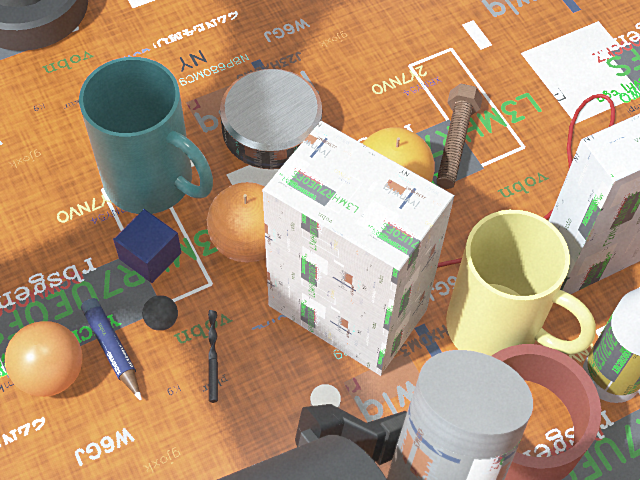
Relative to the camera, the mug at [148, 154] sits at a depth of 31 inches.
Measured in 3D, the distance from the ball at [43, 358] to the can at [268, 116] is 11 inches.
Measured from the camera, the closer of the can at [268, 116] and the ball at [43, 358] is the ball.
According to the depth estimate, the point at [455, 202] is 34 inches from the camera.
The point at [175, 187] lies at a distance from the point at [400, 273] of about 10 inches.
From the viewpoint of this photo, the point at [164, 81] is 32 inches away.
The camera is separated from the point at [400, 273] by 26 inches.
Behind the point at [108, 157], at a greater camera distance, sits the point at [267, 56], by 6 inches.
